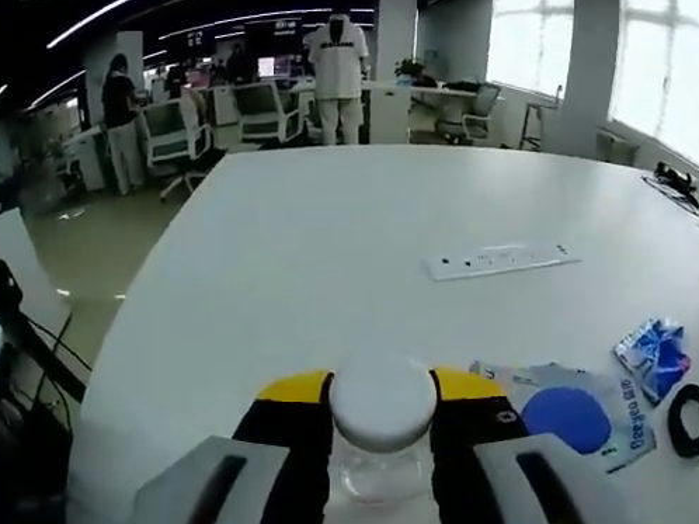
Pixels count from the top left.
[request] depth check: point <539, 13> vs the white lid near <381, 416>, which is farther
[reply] Point <539, 13>, I'd say.
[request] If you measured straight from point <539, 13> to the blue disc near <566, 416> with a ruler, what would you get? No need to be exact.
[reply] Approximately 4191 mm.
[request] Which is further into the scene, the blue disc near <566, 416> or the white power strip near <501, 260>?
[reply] The white power strip is further.
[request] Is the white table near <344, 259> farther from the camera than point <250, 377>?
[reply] Yes.
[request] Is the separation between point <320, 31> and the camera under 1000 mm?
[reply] No.
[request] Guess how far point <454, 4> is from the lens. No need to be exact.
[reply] Depth: 3732 mm.
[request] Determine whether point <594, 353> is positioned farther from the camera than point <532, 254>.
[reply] No.
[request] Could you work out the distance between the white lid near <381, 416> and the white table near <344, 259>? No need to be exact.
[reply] Around 335 mm.
